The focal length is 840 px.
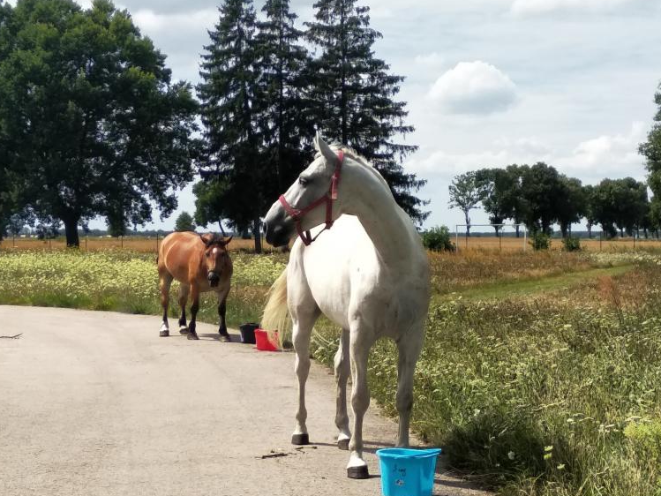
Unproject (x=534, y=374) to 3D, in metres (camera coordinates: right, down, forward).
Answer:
(1.77, 1.10, 7.32)

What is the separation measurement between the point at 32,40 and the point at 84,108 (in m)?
6.48

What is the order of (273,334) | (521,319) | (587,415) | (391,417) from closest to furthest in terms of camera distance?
(587,415), (391,417), (273,334), (521,319)

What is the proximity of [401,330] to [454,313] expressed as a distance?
5.21m

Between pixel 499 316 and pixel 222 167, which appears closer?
pixel 499 316

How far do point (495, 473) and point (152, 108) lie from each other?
5264cm

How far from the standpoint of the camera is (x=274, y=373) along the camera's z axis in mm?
10803

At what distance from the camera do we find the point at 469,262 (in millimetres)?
31623

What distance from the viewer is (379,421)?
7.86m

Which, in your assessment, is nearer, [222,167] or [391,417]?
[391,417]

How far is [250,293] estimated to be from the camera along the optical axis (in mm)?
20307

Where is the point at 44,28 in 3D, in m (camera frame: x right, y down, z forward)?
(-18.45, -14.15, 54.26)

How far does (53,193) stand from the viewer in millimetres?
51518

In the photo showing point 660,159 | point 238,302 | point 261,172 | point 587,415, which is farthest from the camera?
point 660,159

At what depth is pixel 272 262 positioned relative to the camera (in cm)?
2998

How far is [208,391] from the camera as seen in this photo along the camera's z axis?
9520 millimetres

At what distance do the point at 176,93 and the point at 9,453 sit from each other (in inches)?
2104

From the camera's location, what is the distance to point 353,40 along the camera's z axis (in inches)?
2159

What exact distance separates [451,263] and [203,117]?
29675mm

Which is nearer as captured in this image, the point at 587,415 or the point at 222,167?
the point at 587,415

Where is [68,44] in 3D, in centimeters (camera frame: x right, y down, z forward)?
(-1675, -1300, 5377)

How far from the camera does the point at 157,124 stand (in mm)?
57313

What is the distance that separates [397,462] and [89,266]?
26968 millimetres
